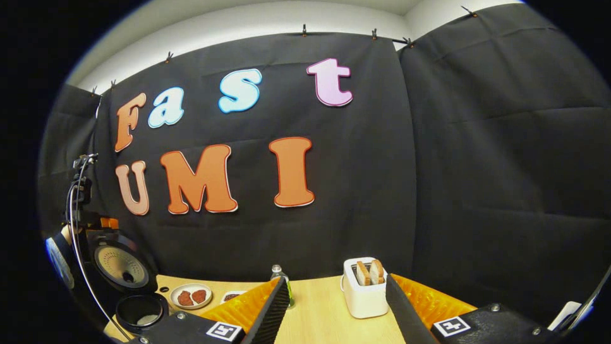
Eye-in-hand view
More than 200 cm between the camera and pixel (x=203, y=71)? no
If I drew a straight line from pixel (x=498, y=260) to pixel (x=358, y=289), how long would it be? 50.9 cm
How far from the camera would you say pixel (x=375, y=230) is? 78.7 cm
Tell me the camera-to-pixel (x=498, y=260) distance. 37.0 cm
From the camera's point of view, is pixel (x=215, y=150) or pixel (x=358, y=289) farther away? pixel (x=215, y=150)
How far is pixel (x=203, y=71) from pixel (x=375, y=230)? 113.6 cm
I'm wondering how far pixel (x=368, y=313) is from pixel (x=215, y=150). 83.9 cm
